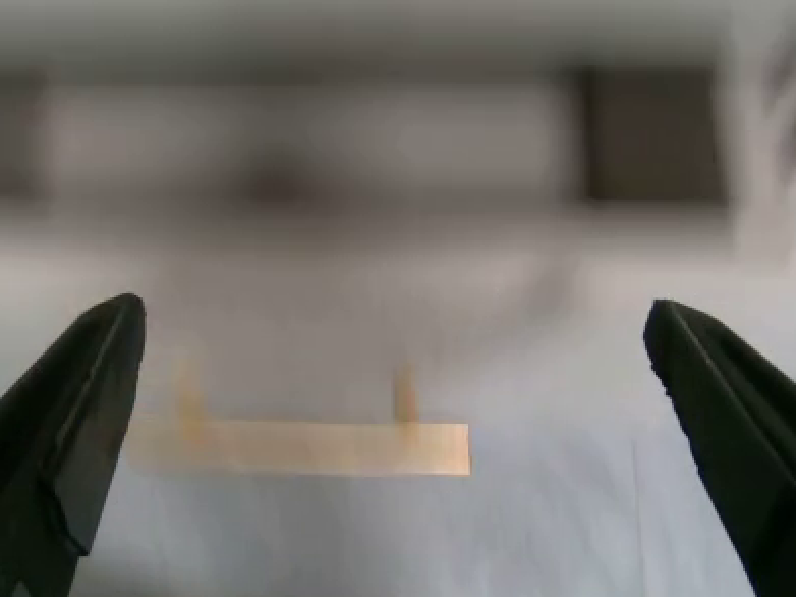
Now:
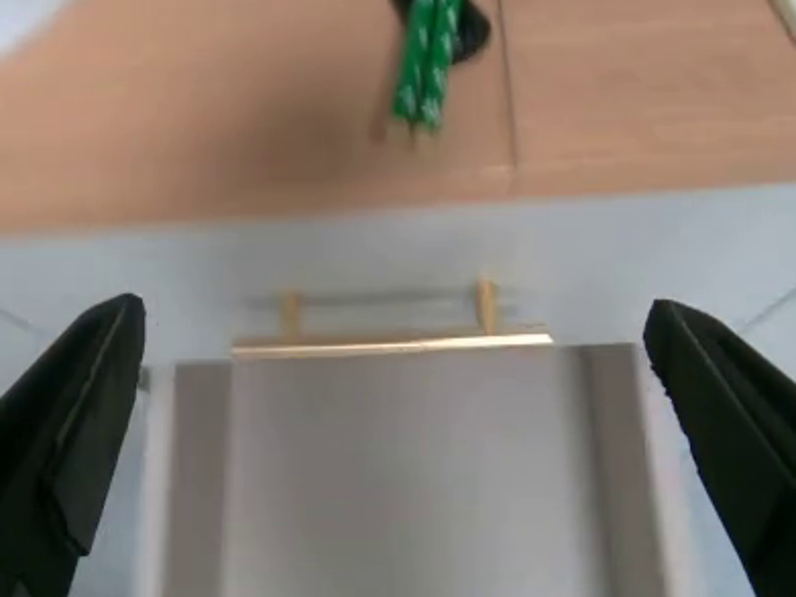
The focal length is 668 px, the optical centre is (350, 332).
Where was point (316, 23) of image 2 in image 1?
out of view
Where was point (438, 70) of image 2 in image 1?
out of view
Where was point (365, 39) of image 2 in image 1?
out of view
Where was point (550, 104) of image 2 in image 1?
out of view
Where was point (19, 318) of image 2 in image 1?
out of view
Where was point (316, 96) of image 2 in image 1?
out of view
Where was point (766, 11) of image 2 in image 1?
out of view
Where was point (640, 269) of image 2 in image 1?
out of view
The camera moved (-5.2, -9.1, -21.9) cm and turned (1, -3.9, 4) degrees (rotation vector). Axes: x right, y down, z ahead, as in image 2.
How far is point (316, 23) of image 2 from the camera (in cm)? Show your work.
In image 1: out of view, so can't triangulate
Depth by eye ≈ 21.3 cm
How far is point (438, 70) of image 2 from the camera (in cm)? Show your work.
In image 1: out of view, so can't triangulate
Depth by eye ≈ 18.5 cm
